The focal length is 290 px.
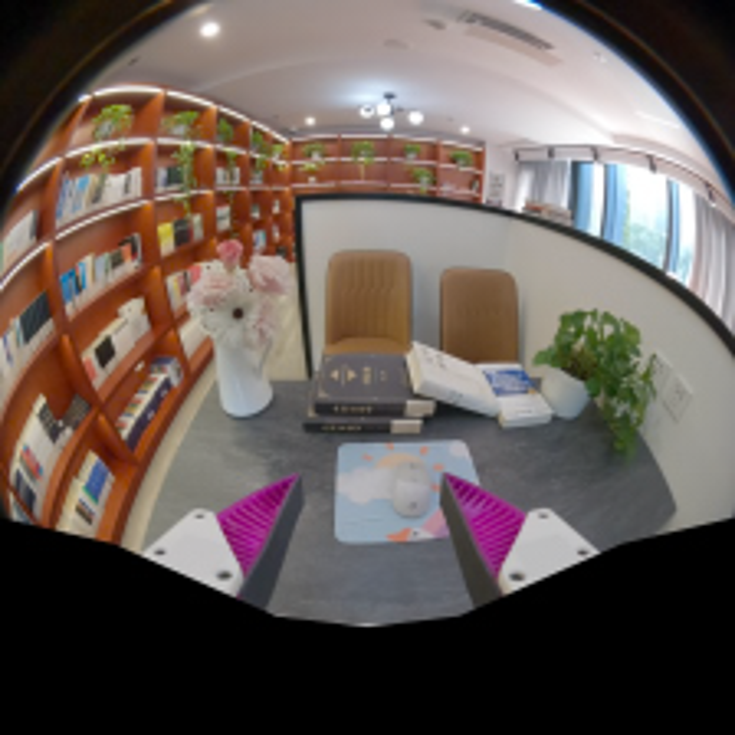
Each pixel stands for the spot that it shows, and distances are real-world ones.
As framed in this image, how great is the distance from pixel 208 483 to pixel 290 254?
434.1 cm

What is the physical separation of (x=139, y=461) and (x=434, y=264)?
196.6 cm

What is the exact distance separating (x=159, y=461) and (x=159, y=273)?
111.6cm

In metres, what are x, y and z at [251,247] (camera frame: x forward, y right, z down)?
(2.816, -1.310, -1.327)

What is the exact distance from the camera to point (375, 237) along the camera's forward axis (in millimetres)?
1354

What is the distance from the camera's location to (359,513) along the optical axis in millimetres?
419

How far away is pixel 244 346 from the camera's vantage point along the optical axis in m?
0.472

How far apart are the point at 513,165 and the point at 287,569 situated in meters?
5.267

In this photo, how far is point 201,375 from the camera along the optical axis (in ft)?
6.386

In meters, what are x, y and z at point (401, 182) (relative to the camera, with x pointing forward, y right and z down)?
(3.770, 0.519, -2.867)

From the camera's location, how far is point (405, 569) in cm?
33.9

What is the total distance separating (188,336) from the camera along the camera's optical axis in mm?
1955

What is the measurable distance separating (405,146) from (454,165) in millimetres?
826

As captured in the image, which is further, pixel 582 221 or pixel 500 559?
pixel 582 221

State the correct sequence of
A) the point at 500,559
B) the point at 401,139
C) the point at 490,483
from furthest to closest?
the point at 401,139
the point at 490,483
the point at 500,559

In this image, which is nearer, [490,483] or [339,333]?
[490,483]

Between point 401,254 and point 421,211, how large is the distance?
25.7 cm

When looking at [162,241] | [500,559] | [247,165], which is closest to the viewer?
[500,559]

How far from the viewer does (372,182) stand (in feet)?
12.385

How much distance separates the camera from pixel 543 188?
2.802 meters

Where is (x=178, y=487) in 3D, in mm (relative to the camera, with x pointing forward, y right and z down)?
(421, -363, 231)

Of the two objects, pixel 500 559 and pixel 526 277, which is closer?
pixel 500 559

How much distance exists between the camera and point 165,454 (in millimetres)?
1311
